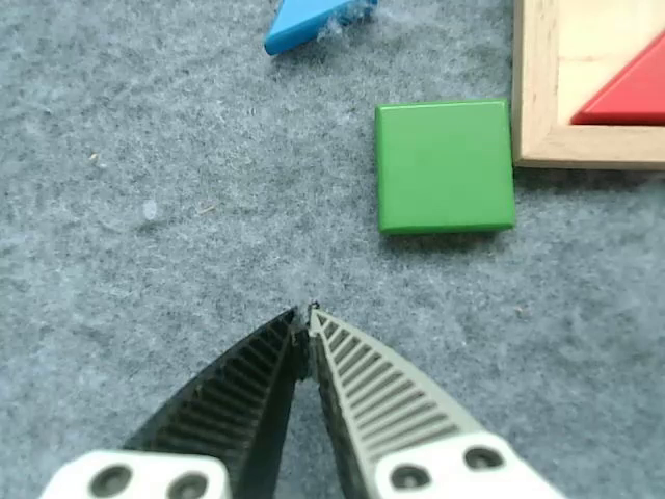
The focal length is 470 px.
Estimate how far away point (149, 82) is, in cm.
14.2
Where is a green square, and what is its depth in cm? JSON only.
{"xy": [444, 166], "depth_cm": 12.4}
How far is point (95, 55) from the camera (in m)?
0.144
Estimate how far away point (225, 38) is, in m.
0.141
